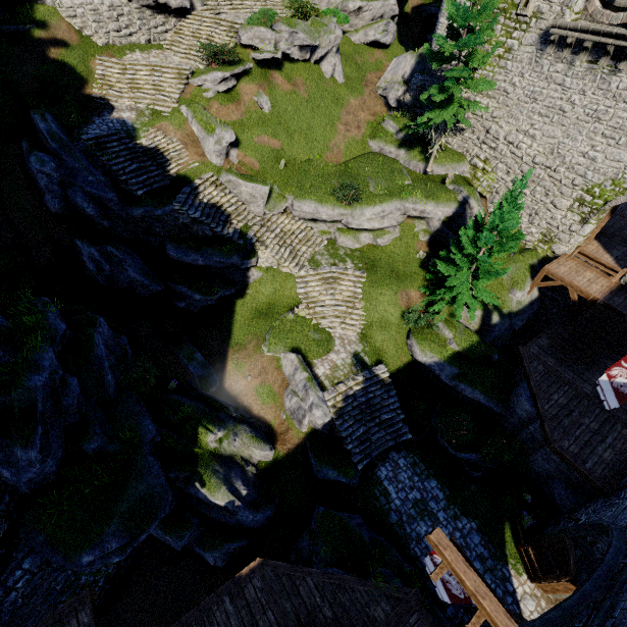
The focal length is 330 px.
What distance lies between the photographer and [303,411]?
53.1 ft

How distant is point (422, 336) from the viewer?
1880cm

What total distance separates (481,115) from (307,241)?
1376 centimetres

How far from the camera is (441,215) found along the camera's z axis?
2044 centimetres

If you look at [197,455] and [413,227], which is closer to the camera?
[197,455]

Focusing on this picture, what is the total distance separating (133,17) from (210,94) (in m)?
7.21

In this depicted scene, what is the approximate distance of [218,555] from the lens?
13370 millimetres

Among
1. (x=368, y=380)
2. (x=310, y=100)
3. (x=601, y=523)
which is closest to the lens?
(x=601, y=523)

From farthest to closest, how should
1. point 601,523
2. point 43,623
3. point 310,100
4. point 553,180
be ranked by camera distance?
point 310,100 > point 553,180 > point 601,523 > point 43,623

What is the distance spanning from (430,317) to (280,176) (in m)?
13.1

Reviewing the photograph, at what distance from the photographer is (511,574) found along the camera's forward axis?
14382mm

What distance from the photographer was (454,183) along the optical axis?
20938 mm

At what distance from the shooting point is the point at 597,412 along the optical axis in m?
15.5

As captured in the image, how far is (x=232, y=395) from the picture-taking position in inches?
712

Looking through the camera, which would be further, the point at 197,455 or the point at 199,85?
the point at 199,85

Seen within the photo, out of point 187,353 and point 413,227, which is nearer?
point 187,353

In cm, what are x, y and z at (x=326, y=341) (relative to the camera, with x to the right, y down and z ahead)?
(75, 160, 1875)

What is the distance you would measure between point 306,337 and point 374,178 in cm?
1157

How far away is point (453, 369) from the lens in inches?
705

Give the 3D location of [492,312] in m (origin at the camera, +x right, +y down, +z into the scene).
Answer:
(10.97, -0.04, 20.13)

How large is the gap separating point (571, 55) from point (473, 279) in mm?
12065

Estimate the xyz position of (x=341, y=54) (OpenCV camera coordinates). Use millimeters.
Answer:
(2147, -20345, 25954)

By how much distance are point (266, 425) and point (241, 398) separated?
6.74 ft
